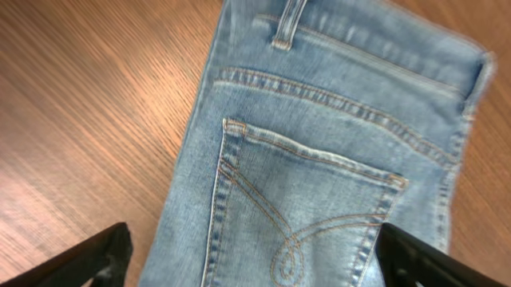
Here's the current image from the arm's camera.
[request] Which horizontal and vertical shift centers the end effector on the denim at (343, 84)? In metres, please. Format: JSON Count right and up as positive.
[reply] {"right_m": 0.08, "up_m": 0.02}
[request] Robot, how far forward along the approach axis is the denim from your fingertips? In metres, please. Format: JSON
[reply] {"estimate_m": 0.15}
